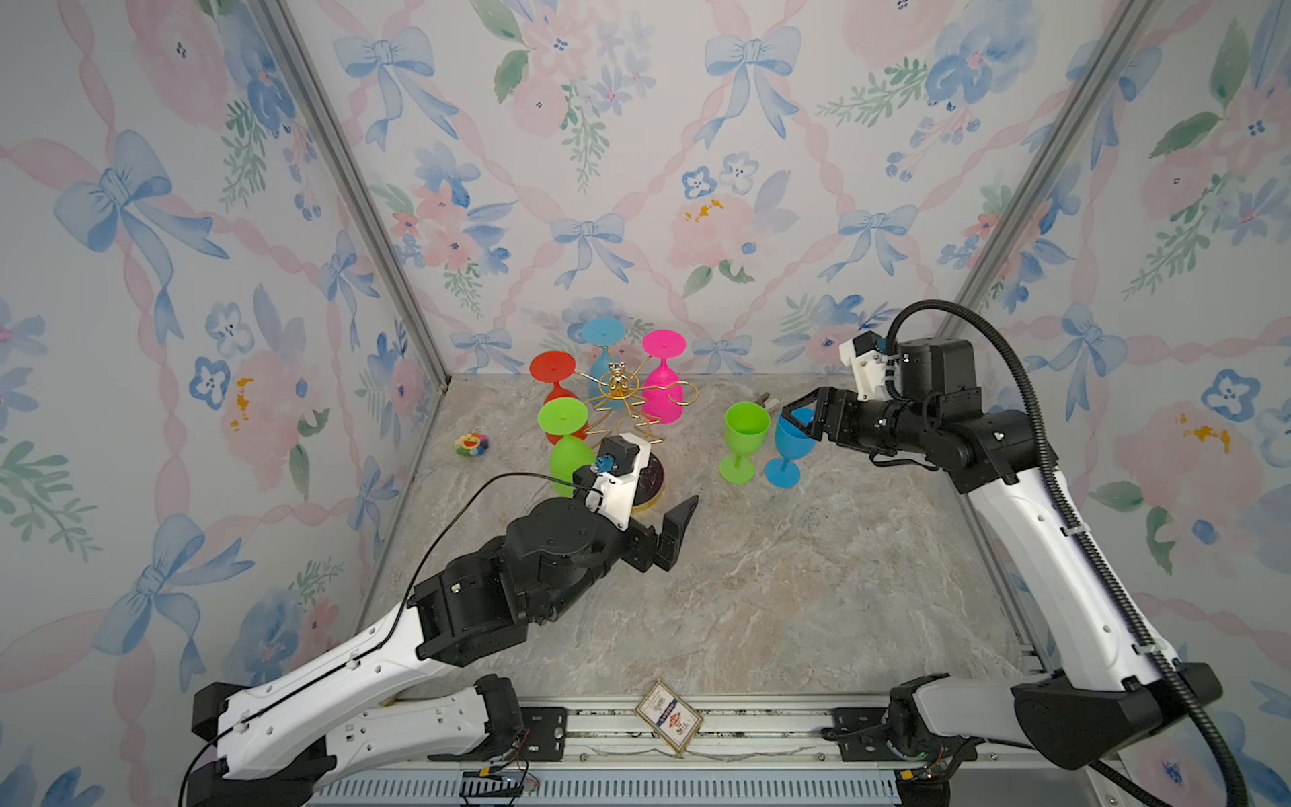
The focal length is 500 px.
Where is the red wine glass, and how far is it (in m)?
(555, 366), 0.827 m
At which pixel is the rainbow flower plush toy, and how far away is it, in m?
(469, 444), 1.085 m
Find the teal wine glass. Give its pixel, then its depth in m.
(603, 333), 0.881 m
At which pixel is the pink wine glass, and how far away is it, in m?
(663, 387), 0.813 m
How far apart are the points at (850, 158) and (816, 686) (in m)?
0.892
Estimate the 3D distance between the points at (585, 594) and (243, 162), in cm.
72.0
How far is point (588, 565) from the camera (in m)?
0.399
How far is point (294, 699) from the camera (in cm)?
40.8
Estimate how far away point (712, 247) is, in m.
1.005
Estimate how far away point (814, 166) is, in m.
0.890
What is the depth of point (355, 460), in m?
0.916
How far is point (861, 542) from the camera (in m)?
0.966
